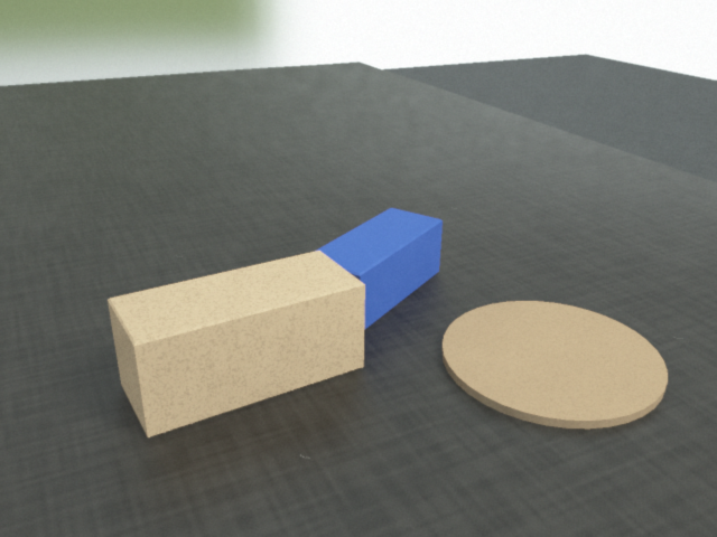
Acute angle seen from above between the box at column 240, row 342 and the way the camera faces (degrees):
59 degrees
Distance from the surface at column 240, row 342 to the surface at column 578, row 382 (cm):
14.5 centimetres
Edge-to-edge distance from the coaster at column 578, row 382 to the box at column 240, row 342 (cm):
3.7 centimetres
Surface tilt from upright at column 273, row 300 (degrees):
89 degrees
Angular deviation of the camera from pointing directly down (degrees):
64 degrees
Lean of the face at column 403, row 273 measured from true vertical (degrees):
0 degrees
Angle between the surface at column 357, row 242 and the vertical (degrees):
90 degrees
